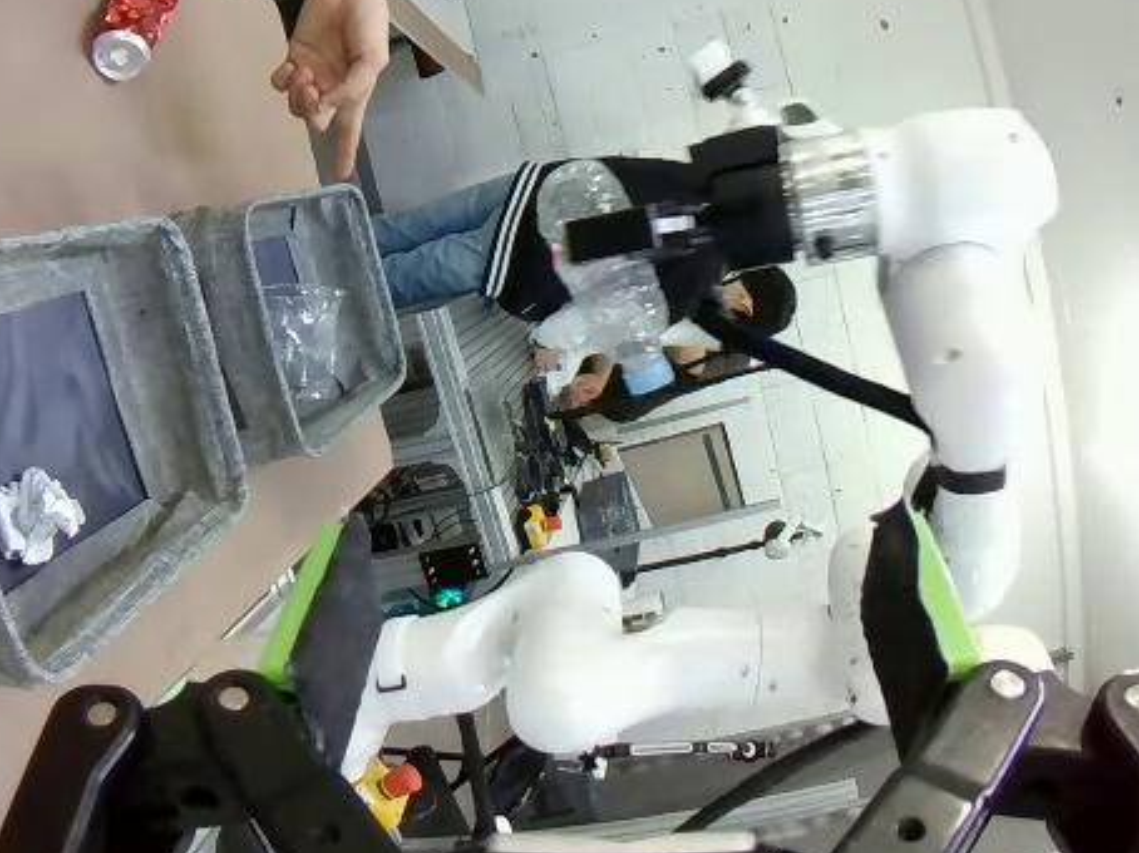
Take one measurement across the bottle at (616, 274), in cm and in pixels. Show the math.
Actual size ≈ 5.2 cm
Edge pixels: (571, 293), (645, 262)
Size in the image = sqrt((645 - 571)^2 + (293 - 262)^2) = 80 px
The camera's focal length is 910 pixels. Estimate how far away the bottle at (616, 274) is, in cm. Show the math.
Distance = focal length * actual size / size in the image = 910 * 5.2 / 80 = 59.1 cm
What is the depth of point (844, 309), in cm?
346.1
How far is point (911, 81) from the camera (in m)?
3.300
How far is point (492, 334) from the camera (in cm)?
240.8
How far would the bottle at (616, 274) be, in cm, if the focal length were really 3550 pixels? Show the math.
Distance = focal length * actual size / size in the image = 3550 * 5.2 / 80 = 230.8 cm
